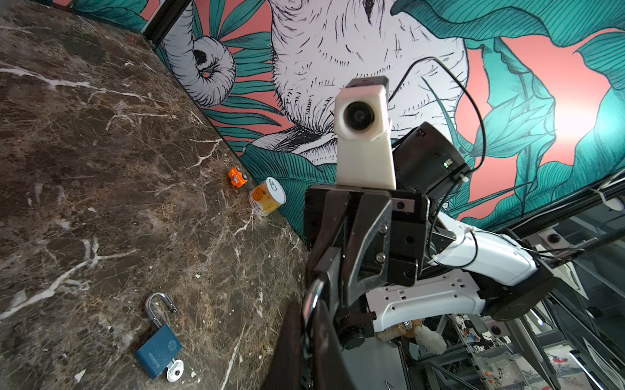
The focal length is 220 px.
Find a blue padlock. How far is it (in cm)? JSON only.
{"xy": [157, 352], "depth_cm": 24.2}
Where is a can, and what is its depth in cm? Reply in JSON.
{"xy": [268, 197], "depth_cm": 53.2}
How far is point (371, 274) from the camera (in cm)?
14.8
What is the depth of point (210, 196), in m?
0.454
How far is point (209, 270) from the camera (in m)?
0.361
